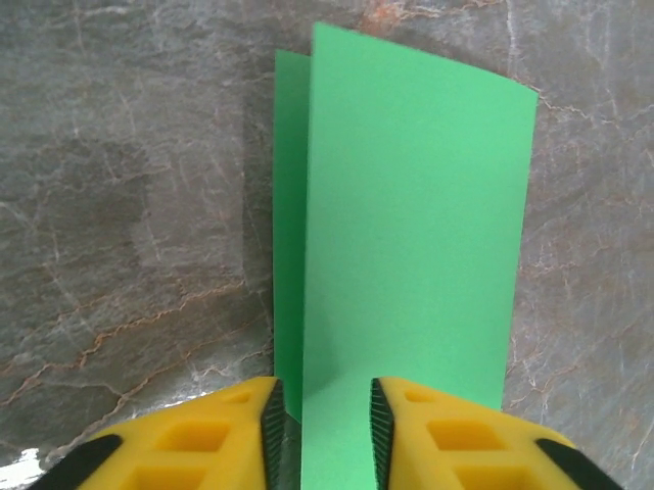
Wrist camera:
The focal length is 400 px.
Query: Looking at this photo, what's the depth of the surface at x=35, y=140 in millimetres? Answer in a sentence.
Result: The camera sees the surface at x=35, y=140 at a depth of 81 millimetres.
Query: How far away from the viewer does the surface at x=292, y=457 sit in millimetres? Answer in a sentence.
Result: The range from the camera to the surface at x=292, y=457 is 122 millimetres.
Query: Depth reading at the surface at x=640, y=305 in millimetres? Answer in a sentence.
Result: The surface at x=640, y=305 sits 235 millimetres from the camera.
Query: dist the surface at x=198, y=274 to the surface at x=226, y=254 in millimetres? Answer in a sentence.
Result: The direct distance between the surface at x=198, y=274 and the surface at x=226, y=254 works out to 8 millimetres.
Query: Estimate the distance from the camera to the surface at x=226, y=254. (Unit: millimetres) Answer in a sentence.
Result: The surface at x=226, y=254 is at a depth of 104 millimetres.
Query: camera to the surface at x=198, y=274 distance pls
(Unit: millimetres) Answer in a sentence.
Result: The estimated depth of the surface at x=198, y=274 from the camera is 101 millimetres.
